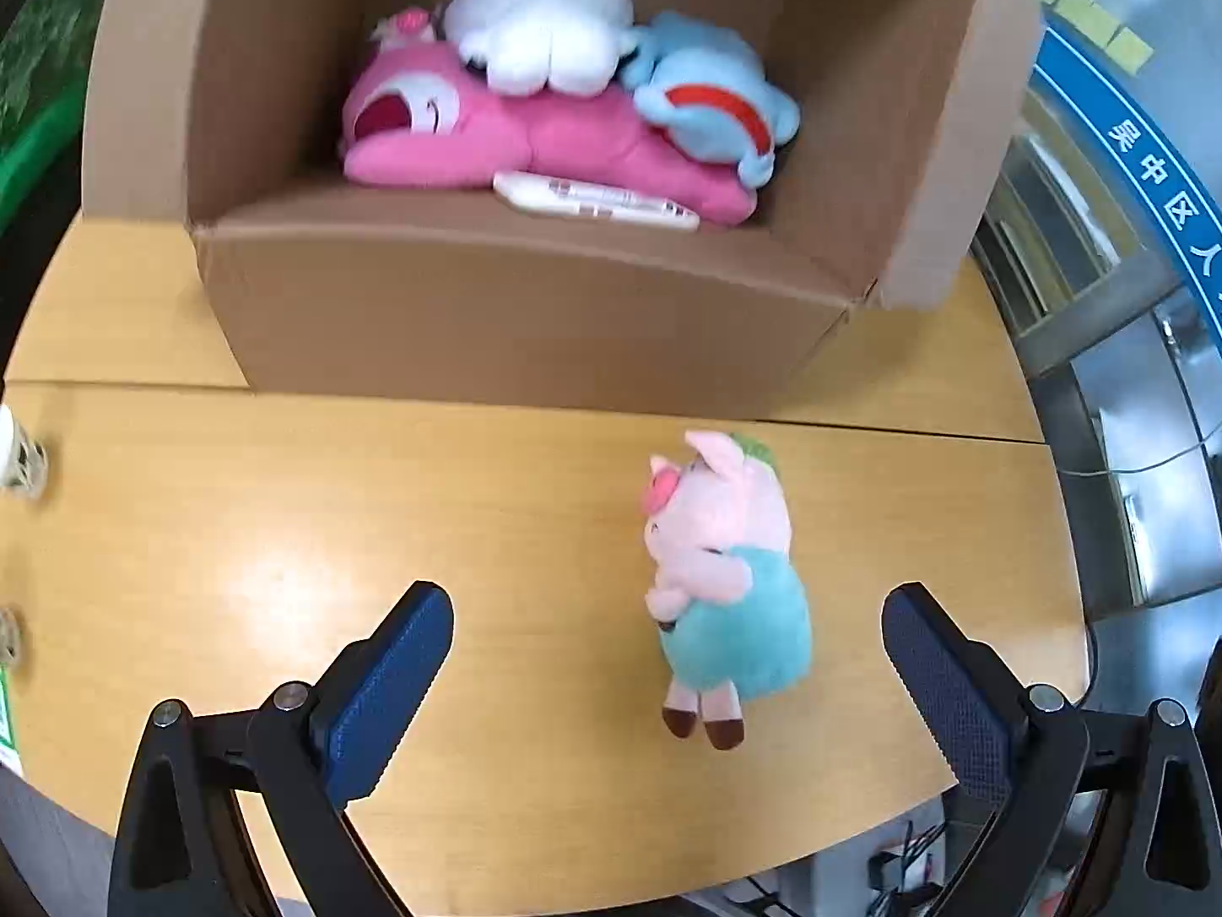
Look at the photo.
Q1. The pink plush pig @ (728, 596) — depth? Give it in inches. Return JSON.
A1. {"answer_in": 11.6}

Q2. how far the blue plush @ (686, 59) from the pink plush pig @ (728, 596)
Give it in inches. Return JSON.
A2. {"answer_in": 15.5}

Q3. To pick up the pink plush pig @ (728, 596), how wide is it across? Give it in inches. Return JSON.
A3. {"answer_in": 3.9}

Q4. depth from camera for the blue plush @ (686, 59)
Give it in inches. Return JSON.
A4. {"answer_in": 13.2}

